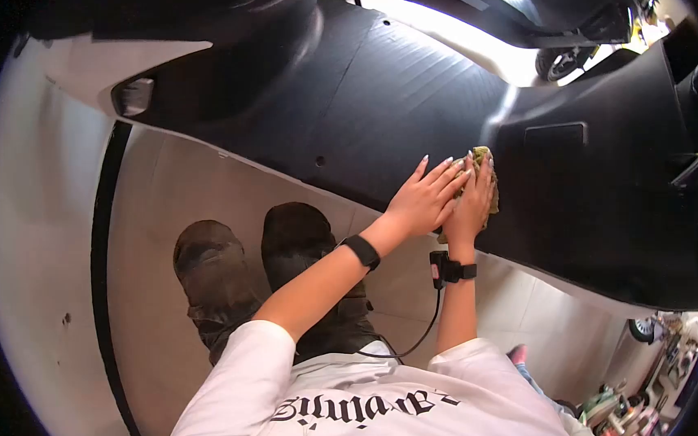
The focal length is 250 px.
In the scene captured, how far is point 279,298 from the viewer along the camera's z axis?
0.324m

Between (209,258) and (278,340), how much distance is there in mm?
171

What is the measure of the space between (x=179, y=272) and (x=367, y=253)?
1.062ft

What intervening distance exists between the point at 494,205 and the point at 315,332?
39.8 centimetres

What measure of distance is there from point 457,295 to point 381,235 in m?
0.165

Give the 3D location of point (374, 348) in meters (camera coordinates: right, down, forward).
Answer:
(0.050, 0.264, 0.456)

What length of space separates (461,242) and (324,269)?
8.81 inches

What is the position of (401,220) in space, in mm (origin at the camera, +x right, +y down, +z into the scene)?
(78, 4, 373)

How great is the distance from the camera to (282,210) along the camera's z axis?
519mm

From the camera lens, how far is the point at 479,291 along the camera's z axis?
0.776 m

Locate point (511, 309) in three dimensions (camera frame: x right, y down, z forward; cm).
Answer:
(64.4, 37.6, 80.0)

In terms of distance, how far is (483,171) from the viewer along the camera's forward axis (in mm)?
382

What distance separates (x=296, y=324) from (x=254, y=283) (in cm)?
15.4

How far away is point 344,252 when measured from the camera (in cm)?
35.7

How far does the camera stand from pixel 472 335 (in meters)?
0.371

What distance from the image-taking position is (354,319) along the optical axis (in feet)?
1.553

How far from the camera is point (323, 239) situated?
50.2 cm

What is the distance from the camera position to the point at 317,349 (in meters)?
0.413
